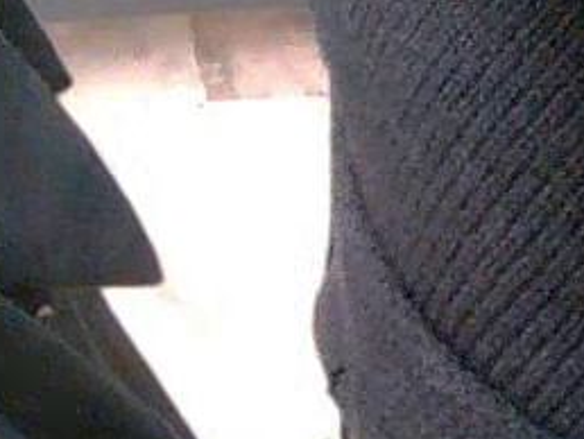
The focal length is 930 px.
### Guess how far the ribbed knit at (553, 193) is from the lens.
0.058 meters from the camera.

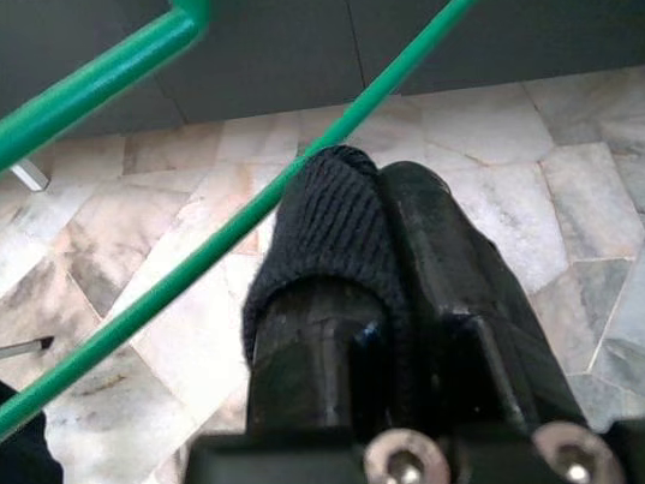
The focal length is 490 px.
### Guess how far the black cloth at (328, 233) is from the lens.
0.067 meters from the camera.

